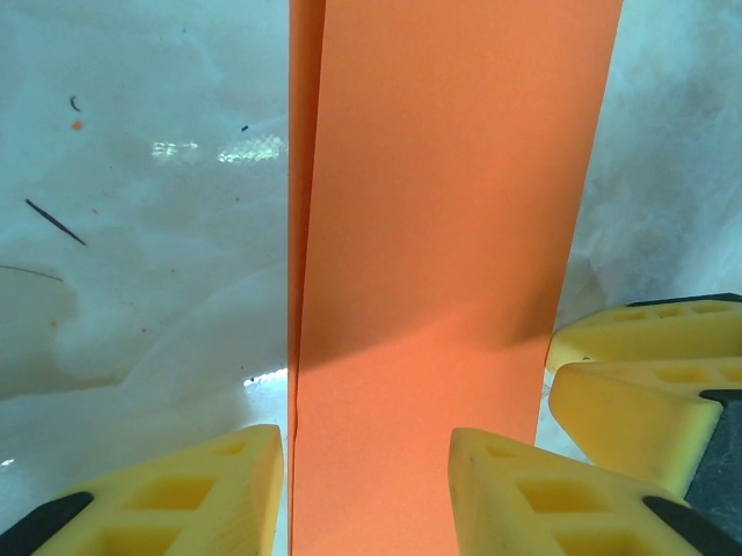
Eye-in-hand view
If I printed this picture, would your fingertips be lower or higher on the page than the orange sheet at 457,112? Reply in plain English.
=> In the picture, the fingertips appear lower than the orange sheet at 457,112.
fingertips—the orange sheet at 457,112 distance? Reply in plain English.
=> 7.8 cm from the fingertips.
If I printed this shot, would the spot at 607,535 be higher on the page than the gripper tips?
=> No.
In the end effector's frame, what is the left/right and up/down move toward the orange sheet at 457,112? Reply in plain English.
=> Move the gripper 2.1 cm right and 6.1 cm up.
